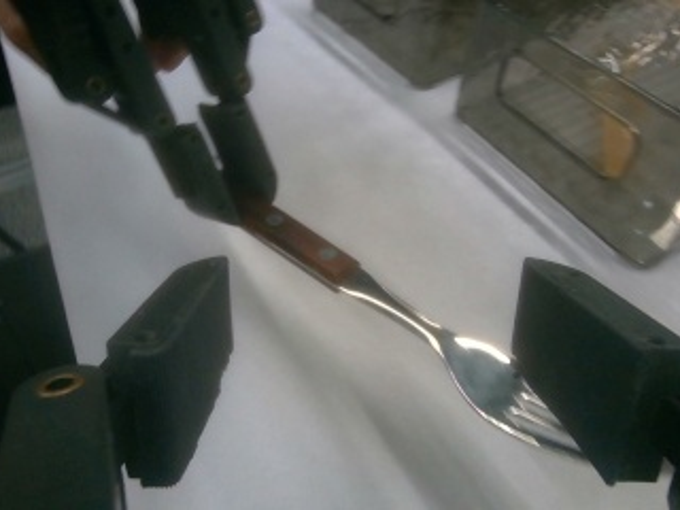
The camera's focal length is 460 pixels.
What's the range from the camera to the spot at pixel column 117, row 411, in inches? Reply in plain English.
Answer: In this image, the depth of the spot at pixel column 117, row 411 is roughly 2.5 in.
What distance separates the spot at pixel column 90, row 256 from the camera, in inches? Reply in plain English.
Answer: In this image, the depth of the spot at pixel column 90, row 256 is roughly 9.3 in.
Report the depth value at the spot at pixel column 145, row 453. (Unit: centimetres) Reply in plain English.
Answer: From the lens, the spot at pixel column 145, row 453 is about 6.8 cm away.
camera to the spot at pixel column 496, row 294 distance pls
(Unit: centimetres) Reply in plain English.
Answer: Seen from the camera, the spot at pixel column 496, row 294 lies at a depth of 22.2 cm.
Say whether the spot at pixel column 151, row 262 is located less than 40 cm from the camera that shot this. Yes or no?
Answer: Yes.
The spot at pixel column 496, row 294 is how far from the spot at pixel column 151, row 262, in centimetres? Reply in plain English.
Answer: The distance separating the spot at pixel column 151, row 262 and the spot at pixel column 496, row 294 is roughly 17.1 cm.
